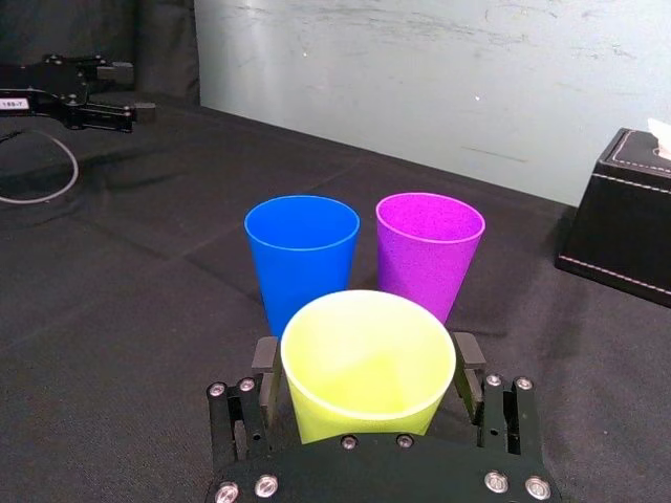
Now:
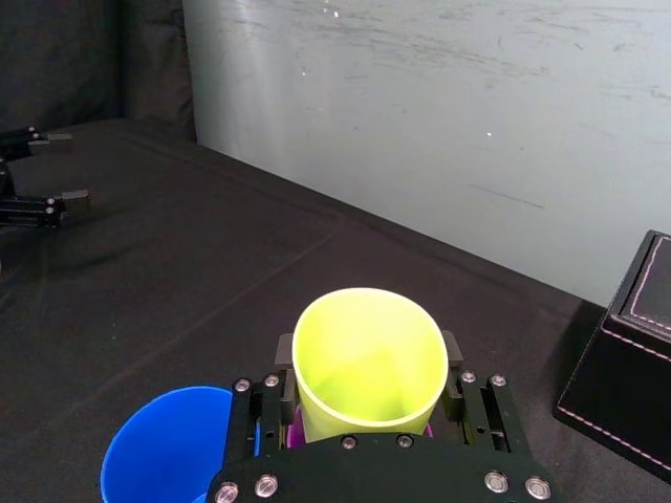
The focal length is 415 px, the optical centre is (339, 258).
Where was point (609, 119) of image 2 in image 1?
[580, 77]
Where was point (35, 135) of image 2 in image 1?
[102, 61]
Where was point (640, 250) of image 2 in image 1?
[615, 136]
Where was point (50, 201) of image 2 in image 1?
[127, 108]
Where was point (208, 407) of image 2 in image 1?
[306, 214]
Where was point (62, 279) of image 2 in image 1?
[121, 192]
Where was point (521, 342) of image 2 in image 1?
[524, 227]
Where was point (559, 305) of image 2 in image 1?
[550, 208]
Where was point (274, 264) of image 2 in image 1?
[307, 183]
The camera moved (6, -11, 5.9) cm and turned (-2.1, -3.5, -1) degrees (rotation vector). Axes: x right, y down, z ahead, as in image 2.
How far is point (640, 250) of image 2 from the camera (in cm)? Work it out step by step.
Same point in image 1: (615, 136)
Lens distortion: small
Corrected for the turn = (615, 136) rotated by (2.1, 3.5, 1) degrees = (659, 119)
Disparity in y = 119 - 250 = -131 px
Pixels from centre = 119 - 258 = -139 px
Depth = (focal length * move down - pixels from centre * move ahead) / disparity = (415 * (-11) - (-139) * 5.9) / (-131) = (-4565 - (-820.1)) / (-131) = -3744.9 / (-131) = 28.6 cm
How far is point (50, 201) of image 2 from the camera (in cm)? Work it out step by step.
Same point in image 1: (127, 108)
Lens distortion: small
Corrected for the turn = (127, 108) rotated by (2.1, 3.5, 1) degrees = (158, 92)
Disparity in y = 92 - 201 = -109 px
Pixels from centre = 92 - 258 = -166 px
Depth = (focal length * move down - pixels from centre * move ahead) / disparity = (415 * (-11) - (-166) * 5.9) / (-109) = (-4565 - (-979.4)) / (-109) = -3585.6 / (-109) = 32.9 cm
